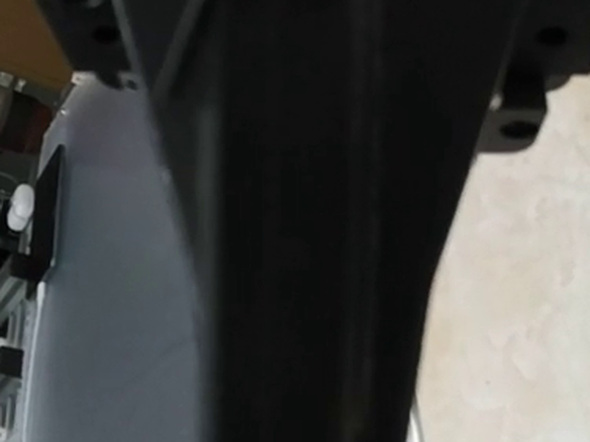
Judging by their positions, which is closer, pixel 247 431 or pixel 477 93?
pixel 247 431

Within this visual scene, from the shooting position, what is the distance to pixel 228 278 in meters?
0.062

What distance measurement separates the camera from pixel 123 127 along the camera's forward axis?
2.348ft

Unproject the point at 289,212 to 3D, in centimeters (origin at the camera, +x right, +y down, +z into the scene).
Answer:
(0.0, -0.1, 6.1)

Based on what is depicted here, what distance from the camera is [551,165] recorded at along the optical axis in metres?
0.286

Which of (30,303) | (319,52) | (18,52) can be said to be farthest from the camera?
(18,52)

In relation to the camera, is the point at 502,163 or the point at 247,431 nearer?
the point at 247,431

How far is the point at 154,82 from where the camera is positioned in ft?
0.340

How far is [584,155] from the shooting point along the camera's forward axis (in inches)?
10.78

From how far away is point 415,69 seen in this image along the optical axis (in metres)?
0.102

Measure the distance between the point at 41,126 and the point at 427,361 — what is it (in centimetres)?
80.1

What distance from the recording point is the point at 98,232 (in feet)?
2.266

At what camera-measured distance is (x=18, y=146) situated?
1.007 metres

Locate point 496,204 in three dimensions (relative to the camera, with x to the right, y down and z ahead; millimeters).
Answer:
(77, -6, 304)

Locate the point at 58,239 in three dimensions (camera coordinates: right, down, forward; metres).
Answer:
(-0.238, 0.019, 0.788)

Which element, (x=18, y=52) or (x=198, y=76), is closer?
(x=198, y=76)

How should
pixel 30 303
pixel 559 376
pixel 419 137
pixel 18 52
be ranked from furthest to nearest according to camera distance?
pixel 18 52 > pixel 30 303 > pixel 559 376 > pixel 419 137

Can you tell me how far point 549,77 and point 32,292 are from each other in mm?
723

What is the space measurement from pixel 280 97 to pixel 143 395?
484 millimetres

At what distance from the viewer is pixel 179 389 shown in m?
0.474

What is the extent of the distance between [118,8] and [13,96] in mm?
956

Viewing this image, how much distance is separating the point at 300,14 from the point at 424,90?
0.045m

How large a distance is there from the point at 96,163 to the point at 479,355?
1.768 ft
